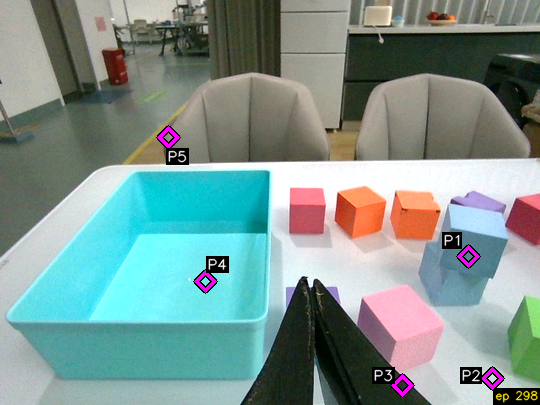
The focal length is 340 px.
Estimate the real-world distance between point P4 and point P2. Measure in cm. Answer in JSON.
{"value_cm": 35.9}

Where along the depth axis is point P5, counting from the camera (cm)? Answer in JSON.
{"value_cm": 96.0}

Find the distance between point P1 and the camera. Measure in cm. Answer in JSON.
{"value_cm": 38.6}

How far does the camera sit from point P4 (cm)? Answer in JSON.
{"value_cm": 48.1}

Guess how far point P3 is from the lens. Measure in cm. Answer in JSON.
{"value_cm": 6.2}

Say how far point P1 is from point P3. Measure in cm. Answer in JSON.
{"value_cm": 38.5}

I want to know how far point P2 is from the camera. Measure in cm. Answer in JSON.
{"value_cm": 35.1}

